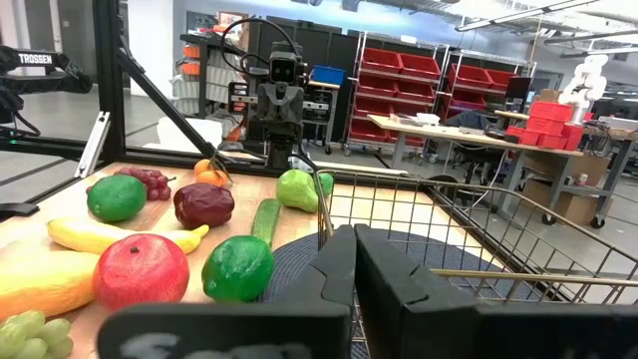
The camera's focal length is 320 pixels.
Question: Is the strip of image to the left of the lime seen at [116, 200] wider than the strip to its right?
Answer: No

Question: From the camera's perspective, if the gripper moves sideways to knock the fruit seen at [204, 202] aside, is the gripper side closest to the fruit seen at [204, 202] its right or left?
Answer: Left

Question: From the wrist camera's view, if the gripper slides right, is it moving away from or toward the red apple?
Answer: Away from

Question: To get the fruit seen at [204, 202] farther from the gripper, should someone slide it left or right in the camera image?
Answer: Left

